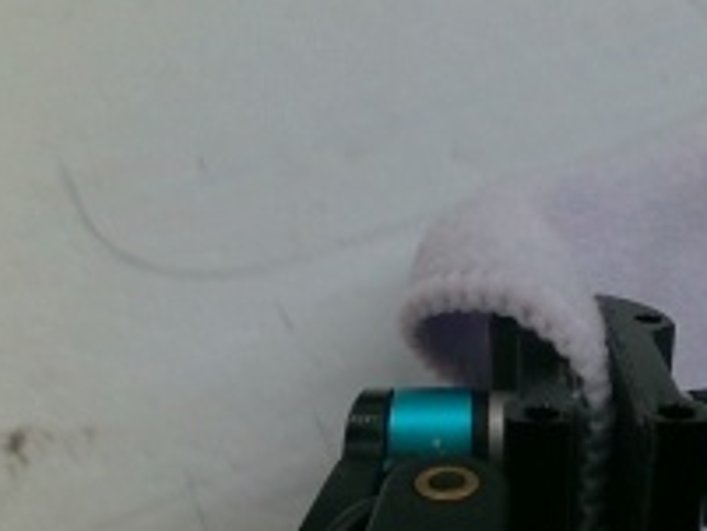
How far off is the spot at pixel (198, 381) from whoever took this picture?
approximately 12.5 centimeters
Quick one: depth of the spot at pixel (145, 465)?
approximately 11.7 centimeters
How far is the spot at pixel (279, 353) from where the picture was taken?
approximately 12.7 centimeters
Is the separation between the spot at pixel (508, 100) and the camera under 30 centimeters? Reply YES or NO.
YES
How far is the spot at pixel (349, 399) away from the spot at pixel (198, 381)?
approximately 2.4 centimeters
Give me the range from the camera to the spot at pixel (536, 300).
approximately 9.0 centimeters
